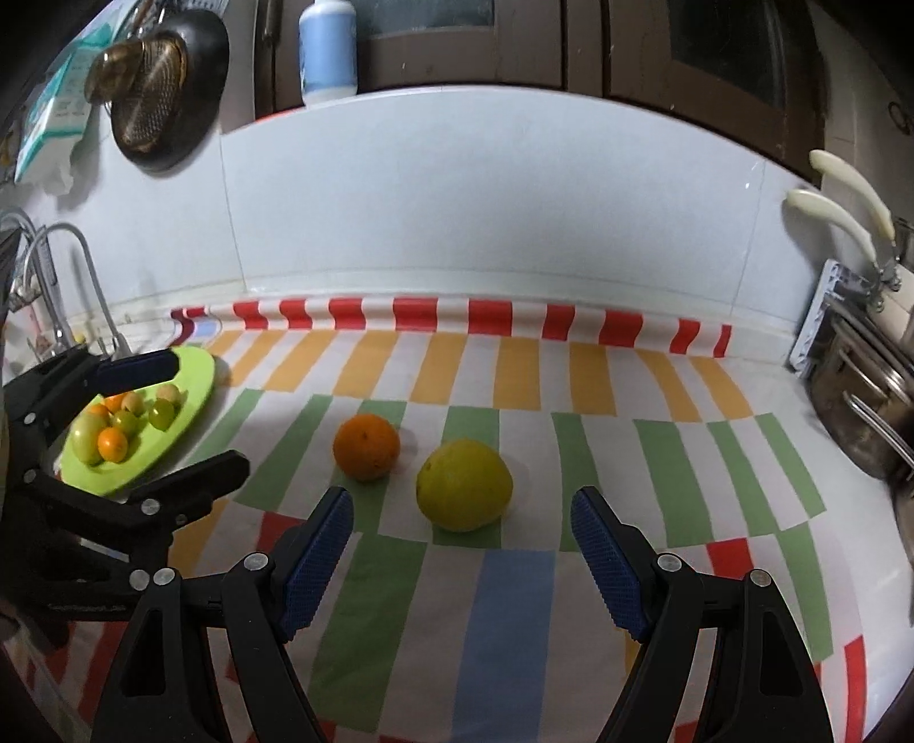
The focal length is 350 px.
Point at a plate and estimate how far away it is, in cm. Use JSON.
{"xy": [195, 378], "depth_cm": 28.0}
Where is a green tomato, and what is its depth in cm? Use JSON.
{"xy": [163, 411], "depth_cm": 22.7}
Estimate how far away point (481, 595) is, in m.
0.158
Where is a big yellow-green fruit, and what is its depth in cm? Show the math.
Position in the image: (464, 486)
Edges: (419, 507), (505, 464)
Span in the image = √((505 − 419)² + (507 − 464)²) = 96 px
True span ≈ 4.9 cm
Distance from the camera = focal length × true span ÷ span in the image = 350 × 4.9 ÷ 96 = 17.9 cm
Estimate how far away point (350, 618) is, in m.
0.144
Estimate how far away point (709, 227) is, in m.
0.268
